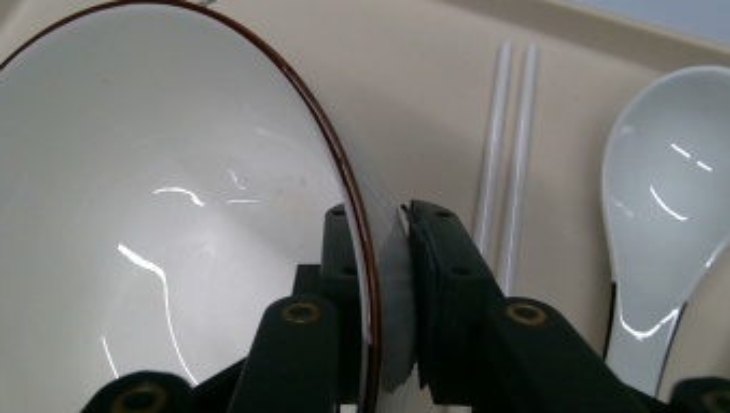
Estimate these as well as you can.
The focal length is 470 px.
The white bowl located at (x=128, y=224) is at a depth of 17cm.
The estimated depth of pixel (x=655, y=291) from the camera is 13cm.
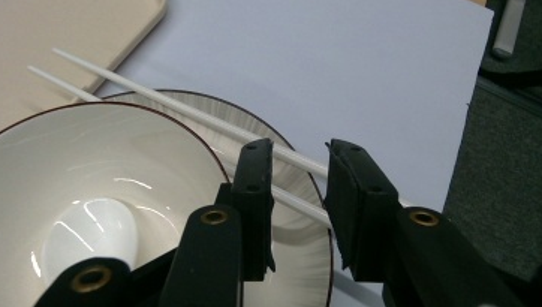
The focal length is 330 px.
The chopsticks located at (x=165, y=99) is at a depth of 19cm.
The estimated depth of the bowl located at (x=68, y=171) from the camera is 15cm.
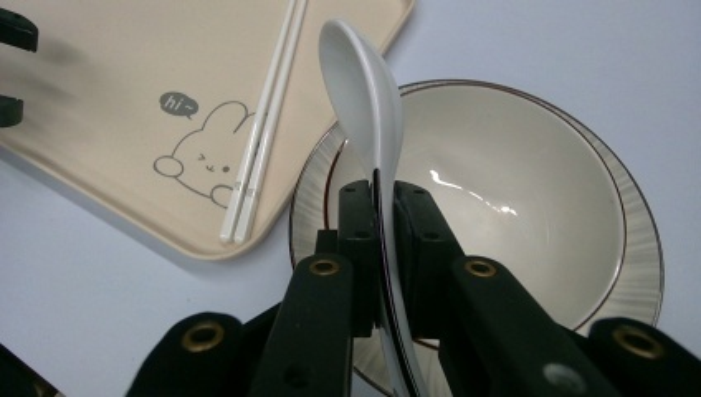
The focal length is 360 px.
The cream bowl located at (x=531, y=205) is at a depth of 19cm.
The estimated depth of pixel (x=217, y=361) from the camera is 5cm.
